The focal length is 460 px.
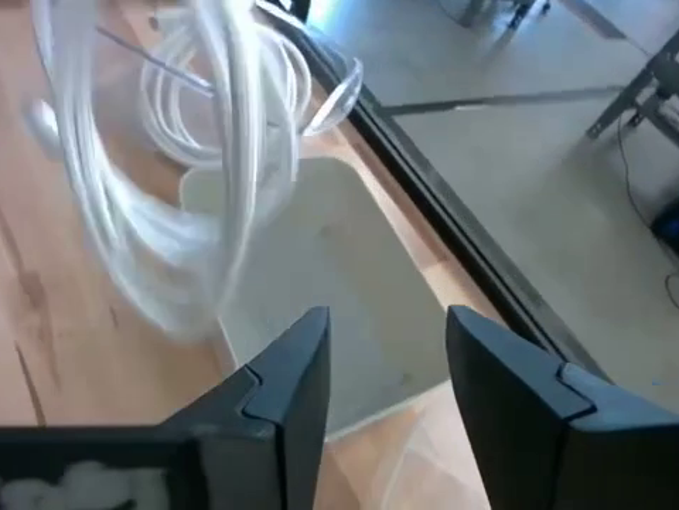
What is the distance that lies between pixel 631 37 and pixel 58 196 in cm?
525.9

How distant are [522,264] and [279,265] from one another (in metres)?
1.720

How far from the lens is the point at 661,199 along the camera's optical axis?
8.515 feet

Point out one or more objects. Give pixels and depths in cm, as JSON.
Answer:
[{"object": "blurred coil", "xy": [161, 186], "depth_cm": 39.4}, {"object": "bin", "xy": [331, 285], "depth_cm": 38.3}]

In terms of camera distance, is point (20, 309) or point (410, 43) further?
point (410, 43)

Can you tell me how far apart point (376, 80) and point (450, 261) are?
6.814 feet

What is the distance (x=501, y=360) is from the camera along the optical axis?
0.263 feet

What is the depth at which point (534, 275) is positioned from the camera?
187.7 centimetres

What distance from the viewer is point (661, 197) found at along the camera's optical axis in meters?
2.606

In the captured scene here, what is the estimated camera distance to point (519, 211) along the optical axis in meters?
2.095

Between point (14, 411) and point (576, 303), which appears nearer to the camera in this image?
point (14, 411)

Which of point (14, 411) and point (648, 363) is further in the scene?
point (648, 363)

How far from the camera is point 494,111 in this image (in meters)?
2.554

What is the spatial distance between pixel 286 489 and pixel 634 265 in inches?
99.27

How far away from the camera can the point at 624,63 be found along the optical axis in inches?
145.58

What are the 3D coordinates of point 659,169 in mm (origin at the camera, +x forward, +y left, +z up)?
(2794, -2006, 536)

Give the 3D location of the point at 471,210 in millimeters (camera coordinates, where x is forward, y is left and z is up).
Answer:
(1988, -576, 194)

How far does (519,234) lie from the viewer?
6.560 feet
